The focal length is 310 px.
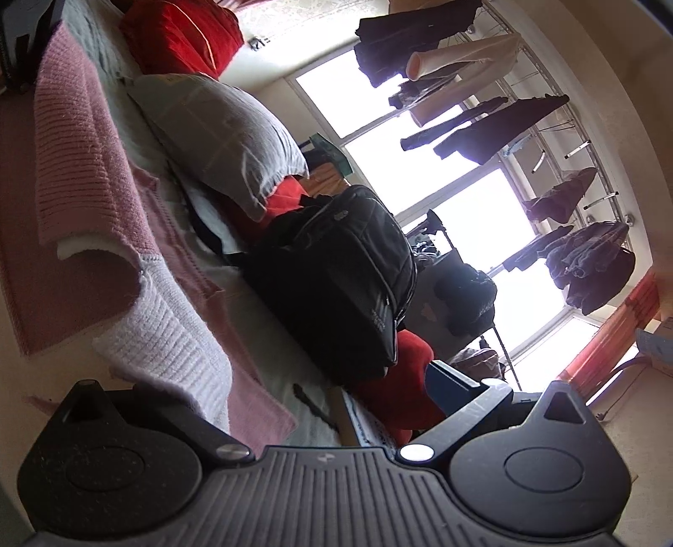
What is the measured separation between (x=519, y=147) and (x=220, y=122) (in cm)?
243.0

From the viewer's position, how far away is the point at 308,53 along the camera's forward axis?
205.9 centimetres

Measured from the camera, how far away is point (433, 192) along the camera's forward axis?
2409 mm

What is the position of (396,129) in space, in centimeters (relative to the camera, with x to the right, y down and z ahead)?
(59.0, -132.9, 232.0)

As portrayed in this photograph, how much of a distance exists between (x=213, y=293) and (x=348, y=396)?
0.381 metres

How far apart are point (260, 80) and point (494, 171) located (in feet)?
7.003

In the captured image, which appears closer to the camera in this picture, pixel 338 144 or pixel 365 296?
pixel 365 296

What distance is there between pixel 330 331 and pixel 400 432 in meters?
0.526

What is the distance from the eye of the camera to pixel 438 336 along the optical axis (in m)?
1.787

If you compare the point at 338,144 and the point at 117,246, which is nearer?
the point at 117,246

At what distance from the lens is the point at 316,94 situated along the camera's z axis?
2.298 metres

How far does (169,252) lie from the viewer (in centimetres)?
33.8

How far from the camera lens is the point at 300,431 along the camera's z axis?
0.383 meters

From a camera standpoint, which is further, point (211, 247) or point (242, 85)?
point (242, 85)

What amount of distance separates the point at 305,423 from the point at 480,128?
62.38 inches

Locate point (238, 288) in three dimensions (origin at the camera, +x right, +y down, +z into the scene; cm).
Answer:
(-14.0, -0.1, 48.8)

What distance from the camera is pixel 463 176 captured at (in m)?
2.359

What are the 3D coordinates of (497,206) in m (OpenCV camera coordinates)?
(1.495, -0.715, 2.363)

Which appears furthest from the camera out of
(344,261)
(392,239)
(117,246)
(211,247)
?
(392,239)

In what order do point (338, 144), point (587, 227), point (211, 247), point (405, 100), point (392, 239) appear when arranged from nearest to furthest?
point (211, 247), point (392, 239), point (587, 227), point (405, 100), point (338, 144)

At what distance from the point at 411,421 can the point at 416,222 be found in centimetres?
195.7

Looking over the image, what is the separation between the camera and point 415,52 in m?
1.136

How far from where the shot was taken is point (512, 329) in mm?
2473
